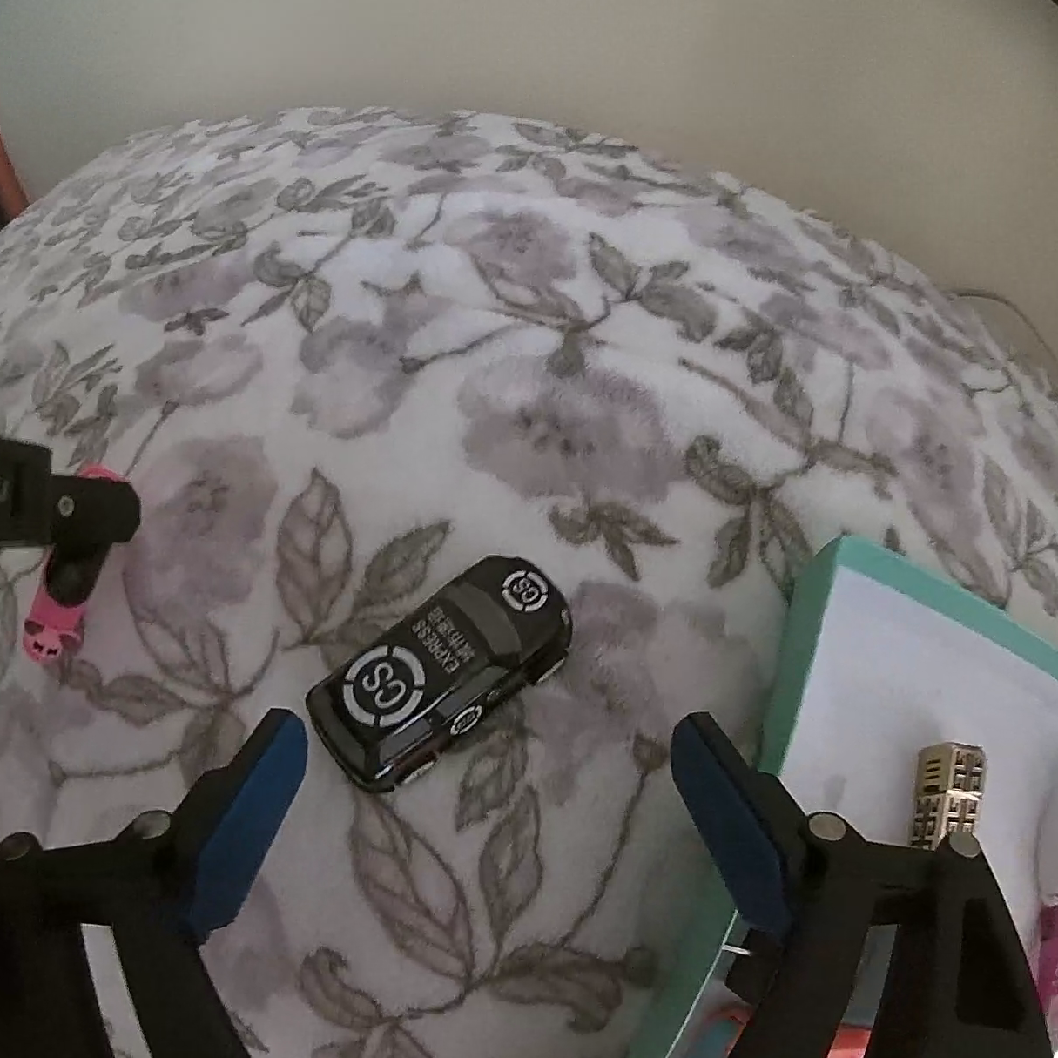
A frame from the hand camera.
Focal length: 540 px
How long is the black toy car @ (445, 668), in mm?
Around 70 mm

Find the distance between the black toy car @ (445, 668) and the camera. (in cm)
Around 11.8 cm

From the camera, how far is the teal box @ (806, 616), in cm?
Around 12.6 cm

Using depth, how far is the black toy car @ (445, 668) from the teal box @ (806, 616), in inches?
Around 3.8 in

